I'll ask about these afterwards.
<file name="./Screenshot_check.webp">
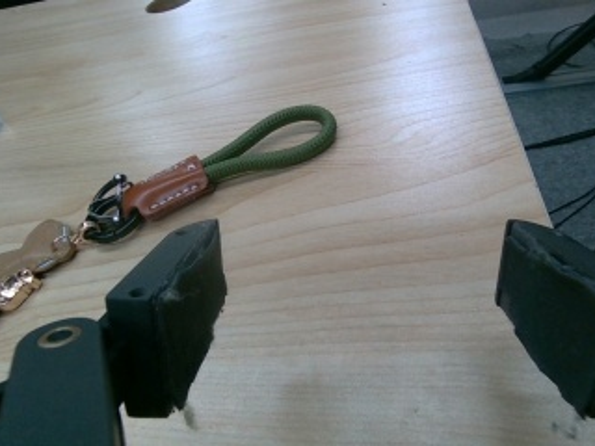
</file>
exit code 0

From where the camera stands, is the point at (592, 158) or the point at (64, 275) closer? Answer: the point at (64, 275)
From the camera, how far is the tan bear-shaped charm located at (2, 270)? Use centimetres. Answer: approx. 18.4 centimetres
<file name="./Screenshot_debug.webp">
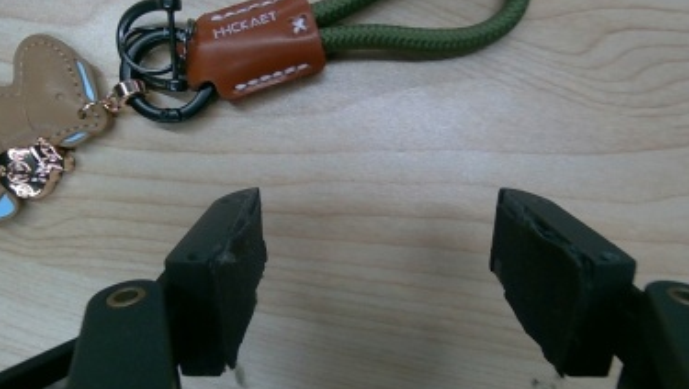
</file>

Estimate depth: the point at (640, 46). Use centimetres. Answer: approx. 12.6 centimetres
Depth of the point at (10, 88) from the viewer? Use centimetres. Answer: approx. 11.6 centimetres
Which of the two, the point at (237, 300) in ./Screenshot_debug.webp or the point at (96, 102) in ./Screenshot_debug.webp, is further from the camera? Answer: the point at (96, 102) in ./Screenshot_debug.webp
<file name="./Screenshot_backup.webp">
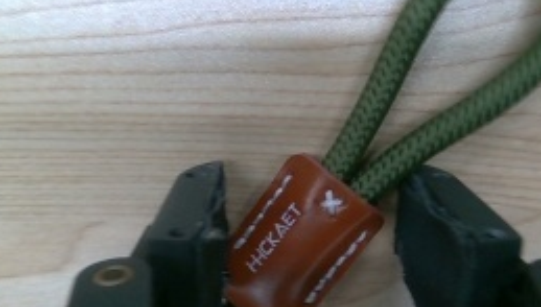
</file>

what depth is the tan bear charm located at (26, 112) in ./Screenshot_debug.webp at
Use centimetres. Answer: approx. 11.5 centimetres
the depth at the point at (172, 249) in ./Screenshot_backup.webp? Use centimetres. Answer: approx. 6.8 centimetres
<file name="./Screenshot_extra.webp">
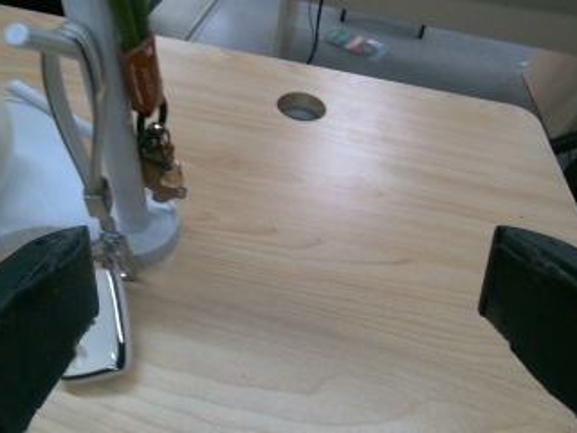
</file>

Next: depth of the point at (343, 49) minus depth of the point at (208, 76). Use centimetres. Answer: approx. 150.1 centimetres
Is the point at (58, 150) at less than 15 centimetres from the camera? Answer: nope
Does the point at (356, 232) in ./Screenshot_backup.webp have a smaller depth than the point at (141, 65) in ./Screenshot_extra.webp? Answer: yep
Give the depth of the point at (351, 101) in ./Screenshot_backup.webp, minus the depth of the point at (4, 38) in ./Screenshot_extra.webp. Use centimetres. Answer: -29.7 centimetres
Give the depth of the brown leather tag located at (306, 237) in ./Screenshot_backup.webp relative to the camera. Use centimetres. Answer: approx. 9.4 centimetres
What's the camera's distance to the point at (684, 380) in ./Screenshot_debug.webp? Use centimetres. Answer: approx. 4.9 centimetres
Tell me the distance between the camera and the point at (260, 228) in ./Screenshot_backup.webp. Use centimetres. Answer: approx. 8.8 centimetres
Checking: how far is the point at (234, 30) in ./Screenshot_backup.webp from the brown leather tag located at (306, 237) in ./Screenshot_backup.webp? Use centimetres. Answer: approx. 4.8 centimetres
